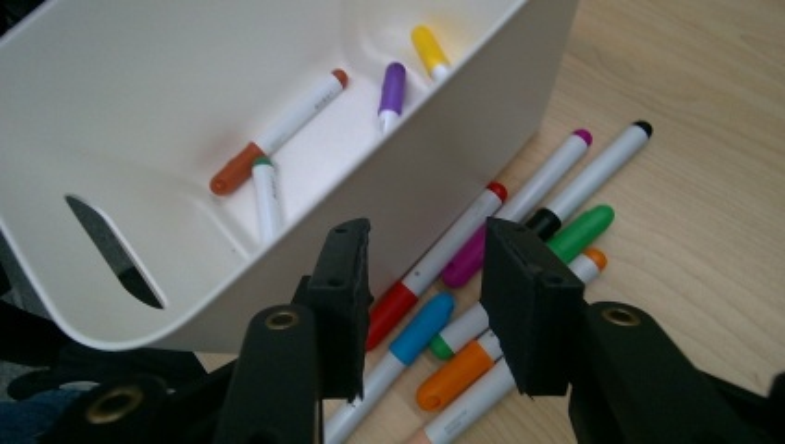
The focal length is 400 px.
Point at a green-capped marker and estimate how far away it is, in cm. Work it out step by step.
Pixel: (576, 232)
Edge pixels: (573, 220), (593, 242)
Span in pixels = sqrt((593 - 573)**2 + (242 - 220)**2) = 30 px
Real span ~ 1.7 cm
Distance from the camera = focal length * real span / span in pixels = 400 * 1.7 / 30 = 22.7 cm
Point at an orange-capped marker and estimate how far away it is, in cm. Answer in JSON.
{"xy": [469, 365], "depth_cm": 21.8}
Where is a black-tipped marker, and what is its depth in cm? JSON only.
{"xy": [608, 165], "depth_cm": 24.5}
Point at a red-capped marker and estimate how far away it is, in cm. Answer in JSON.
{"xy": [436, 265], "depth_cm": 24.3}
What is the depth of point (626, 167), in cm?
25.7
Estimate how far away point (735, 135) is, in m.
0.251
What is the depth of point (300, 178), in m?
0.295
